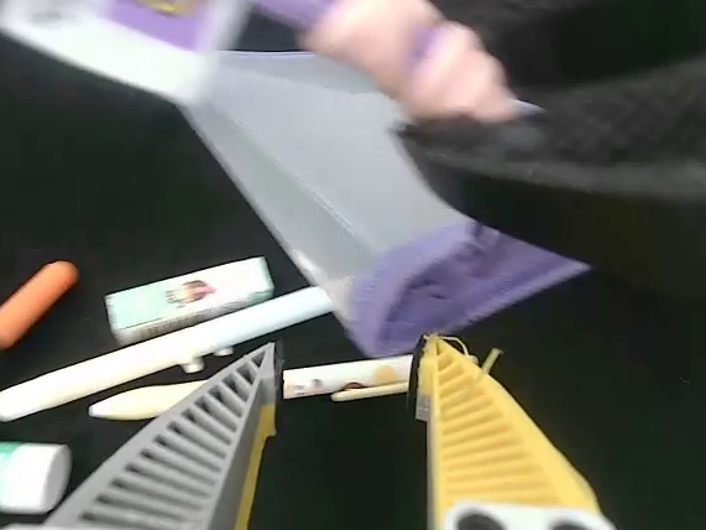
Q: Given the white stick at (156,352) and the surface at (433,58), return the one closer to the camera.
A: surface at (433,58)
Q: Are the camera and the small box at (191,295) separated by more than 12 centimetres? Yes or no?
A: Yes
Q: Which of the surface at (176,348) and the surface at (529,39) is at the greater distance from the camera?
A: surface at (176,348)
